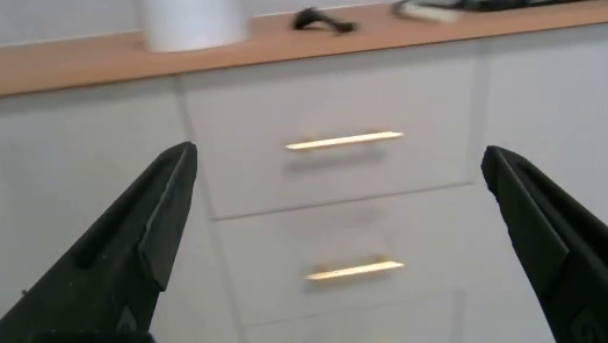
depth of the point at x=303, y=235 = 59 cm
greater camera distance (the point at x=383, y=316, the point at x=315, y=69) = The point at x=383, y=316
the point at x=201, y=221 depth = 56 cm
distance to the point at x=515, y=336 minus distance to the point at x=442, y=163 = 21 cm
the point at x=490, y=134 camera distance = 55 cm
